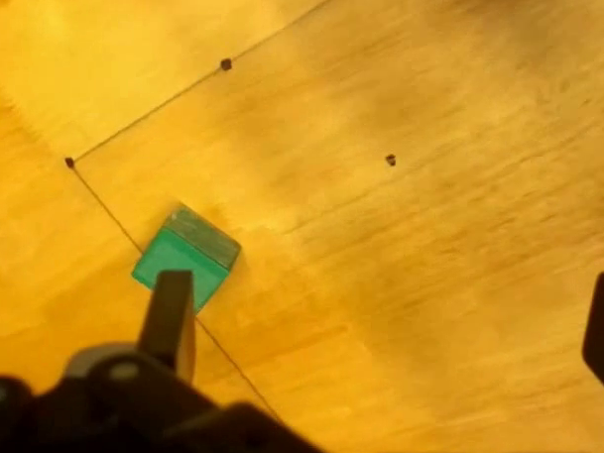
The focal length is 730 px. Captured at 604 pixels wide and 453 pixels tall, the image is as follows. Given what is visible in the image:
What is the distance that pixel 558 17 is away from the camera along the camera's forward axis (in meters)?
0.308

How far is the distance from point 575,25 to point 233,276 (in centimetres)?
20.2

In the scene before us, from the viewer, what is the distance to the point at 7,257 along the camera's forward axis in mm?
413

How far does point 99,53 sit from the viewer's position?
0.349 metres

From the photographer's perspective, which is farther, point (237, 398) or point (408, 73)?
point (237, 398)

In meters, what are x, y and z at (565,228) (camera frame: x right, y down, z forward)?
(0.122, 0.001, 0.346)

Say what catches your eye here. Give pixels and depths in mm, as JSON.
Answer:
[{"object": "block", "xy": [186, 250], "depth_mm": 359}]

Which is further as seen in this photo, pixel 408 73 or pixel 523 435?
pixel 523 435

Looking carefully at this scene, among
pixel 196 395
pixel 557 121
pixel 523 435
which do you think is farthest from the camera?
pixel 523 435

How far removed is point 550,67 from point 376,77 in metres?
0.073

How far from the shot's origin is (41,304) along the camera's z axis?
42.3 cm

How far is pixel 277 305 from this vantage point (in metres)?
0.394

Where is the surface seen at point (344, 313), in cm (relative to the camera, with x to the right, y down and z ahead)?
(2.3, 4.7, 38.9)

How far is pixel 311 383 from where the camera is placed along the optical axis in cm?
41.2

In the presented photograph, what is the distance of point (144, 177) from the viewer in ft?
1.227

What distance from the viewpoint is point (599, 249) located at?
0.347 meters

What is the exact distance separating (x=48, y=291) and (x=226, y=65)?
6.98 inches
